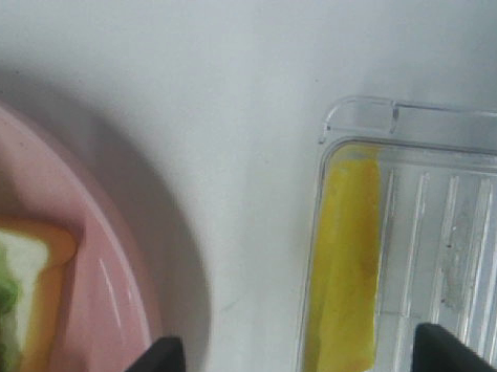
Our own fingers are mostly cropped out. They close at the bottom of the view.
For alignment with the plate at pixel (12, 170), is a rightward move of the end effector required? No
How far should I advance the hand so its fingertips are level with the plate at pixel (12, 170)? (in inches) 3.8 inches
